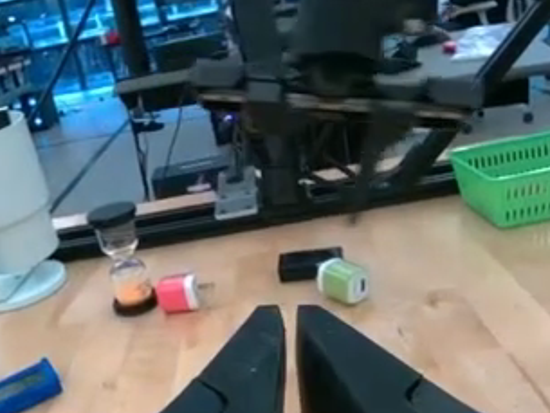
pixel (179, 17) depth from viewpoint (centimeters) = 111.0
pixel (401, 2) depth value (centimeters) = 33.1
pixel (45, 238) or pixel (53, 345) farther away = pixel (45, 238)
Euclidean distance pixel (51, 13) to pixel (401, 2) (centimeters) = 461.1
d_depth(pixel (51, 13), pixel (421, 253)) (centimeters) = 380.1
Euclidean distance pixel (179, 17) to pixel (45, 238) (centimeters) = 64.2
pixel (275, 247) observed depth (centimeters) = 62.1
